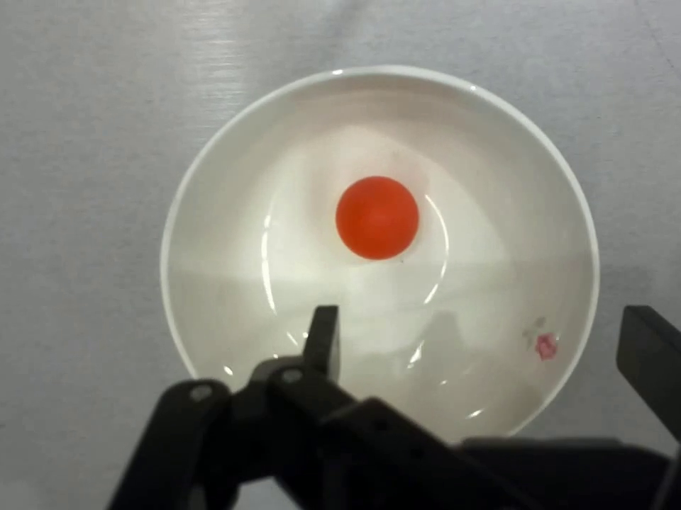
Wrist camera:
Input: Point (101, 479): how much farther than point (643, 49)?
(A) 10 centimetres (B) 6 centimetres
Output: A
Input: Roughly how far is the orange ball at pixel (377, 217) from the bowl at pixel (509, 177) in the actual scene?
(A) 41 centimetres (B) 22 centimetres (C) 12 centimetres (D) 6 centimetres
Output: D
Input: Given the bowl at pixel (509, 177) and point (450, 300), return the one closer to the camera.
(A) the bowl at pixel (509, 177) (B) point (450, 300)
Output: A
